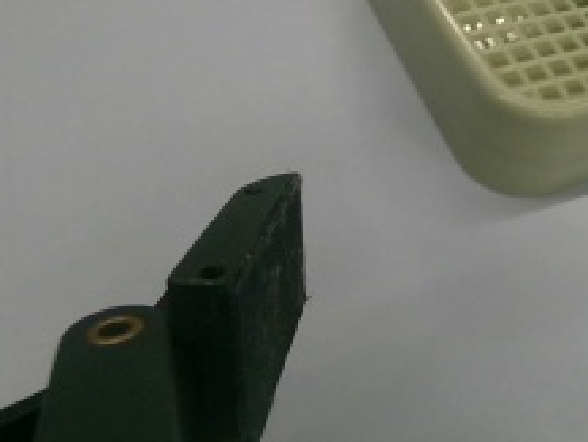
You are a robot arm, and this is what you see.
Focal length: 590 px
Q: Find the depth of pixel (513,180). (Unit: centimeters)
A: Looks like 16.3 cm.
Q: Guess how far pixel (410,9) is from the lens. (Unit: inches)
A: I'd say 7.2 in.
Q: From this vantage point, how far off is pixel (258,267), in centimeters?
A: It's 7.9 cm away.
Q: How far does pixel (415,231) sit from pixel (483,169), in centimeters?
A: I get 2.8 cm.
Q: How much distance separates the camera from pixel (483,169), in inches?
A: Around 6.5 in.
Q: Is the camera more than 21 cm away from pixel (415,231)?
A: Nope.
